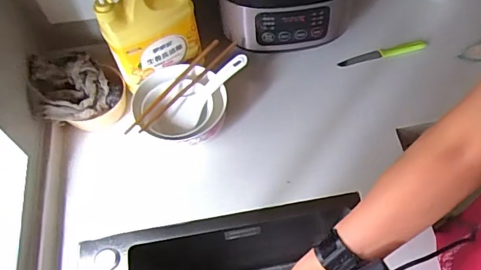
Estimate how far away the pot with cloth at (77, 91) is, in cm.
75.2
